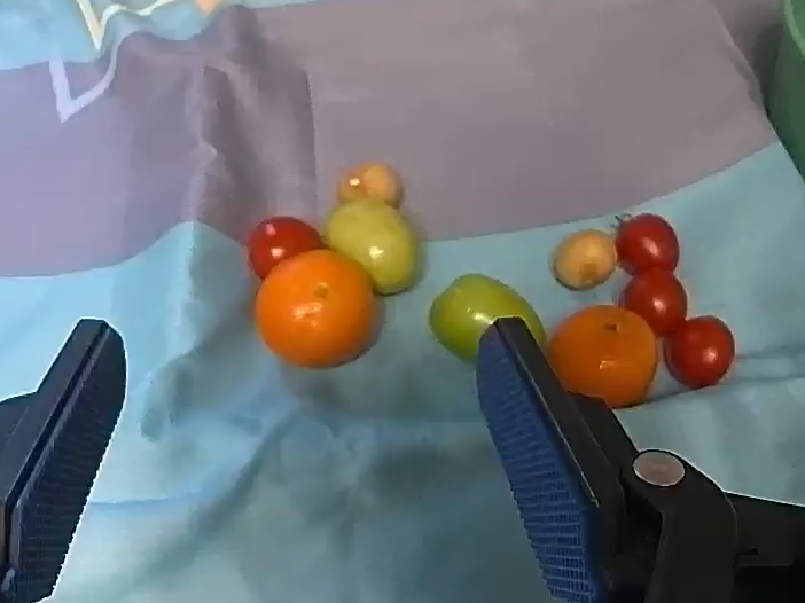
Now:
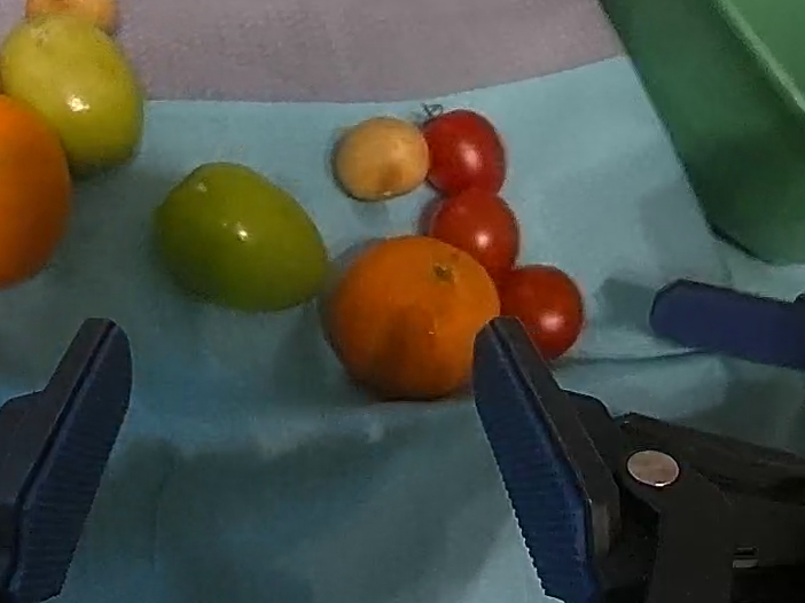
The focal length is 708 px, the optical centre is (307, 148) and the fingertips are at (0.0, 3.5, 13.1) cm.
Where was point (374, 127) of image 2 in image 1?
[576, 237]
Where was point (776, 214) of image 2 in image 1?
out of view
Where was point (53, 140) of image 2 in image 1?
[363, 275]
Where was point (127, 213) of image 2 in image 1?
[415, 314]
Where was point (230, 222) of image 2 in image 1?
[472, 309]
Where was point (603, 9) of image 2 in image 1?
[763, 105]
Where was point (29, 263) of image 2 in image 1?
[354, 348]
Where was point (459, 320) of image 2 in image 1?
[620, 357]
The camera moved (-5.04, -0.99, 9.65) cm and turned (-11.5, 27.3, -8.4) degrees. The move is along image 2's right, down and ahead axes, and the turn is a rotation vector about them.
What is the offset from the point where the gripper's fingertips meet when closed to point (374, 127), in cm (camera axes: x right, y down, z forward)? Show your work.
In image 1: (576, 237)
Lens distortion: too large to triangulate
Depth ≈ 20.6 cm
Right of the camera = (x - centre x) · depth / focal length = (374 - 307) · 20.6 / 708 = 1.9 cm
Down from the camera = (y - centre y) · depth / focal length = (127 - 148) · 20.6 / 708 = -0.6 cm
From the fingertips = (right, down, depth) - fingertips = (1.9, -0.6, 20.6) - (0.0, 3.5, 13.1) = (1.9, -4.1, 7.5) cm
Would closing now pinch that exact spot? no
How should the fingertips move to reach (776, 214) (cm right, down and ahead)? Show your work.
In image 1: out of view, so can't triangulate
Depth ≈ 23.1 cm
Right of the camera ≈ 18.3 cm
Down from the camera ≈ 2.6 cm
From the fingertips = (right, down, depth) - fingertips = (18.3, 2.6, 23.1) - (0.0, 3.5, 13.1) = (18.3, -0.9, 10.0) cm
Would closing now pinch that exact spot? no
